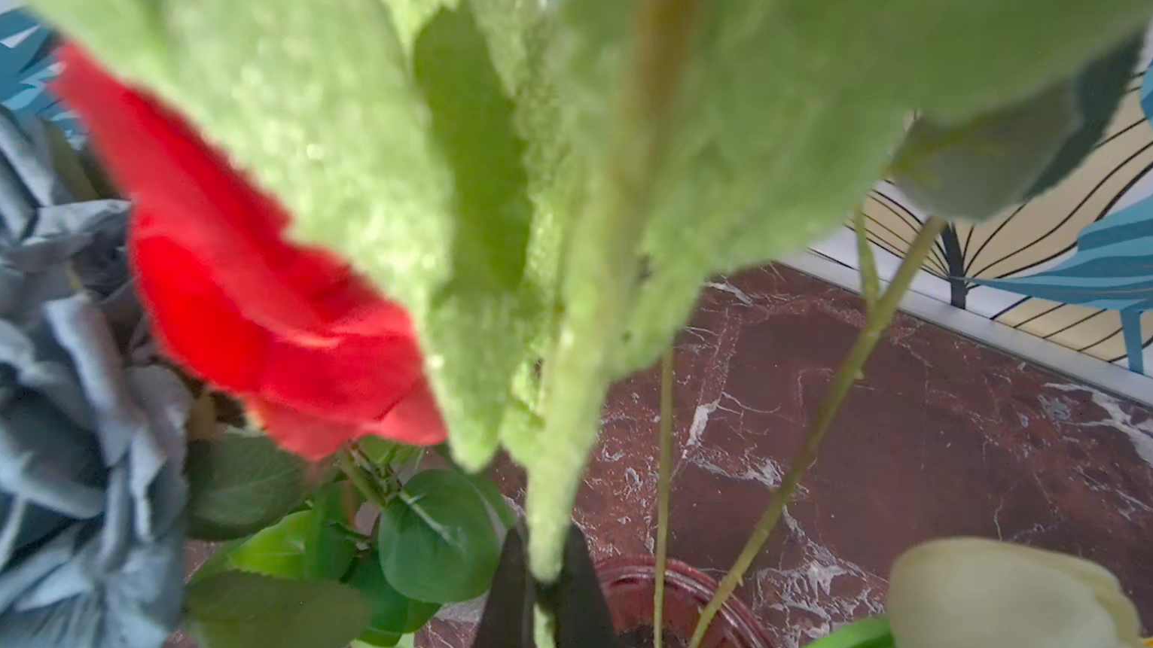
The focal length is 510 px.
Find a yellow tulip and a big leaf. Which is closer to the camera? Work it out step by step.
Yellow tulip: pixel (1017, 622), depth ≈ 10.6 cm
Big leaf: pixel (269, 625), depth ≈ 12.6 cm
Compare the depths: 10.6 < 12.6
Answer: yellow tulip
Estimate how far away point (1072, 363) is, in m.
0.392
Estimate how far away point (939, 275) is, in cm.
42.7
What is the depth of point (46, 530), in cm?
10.4
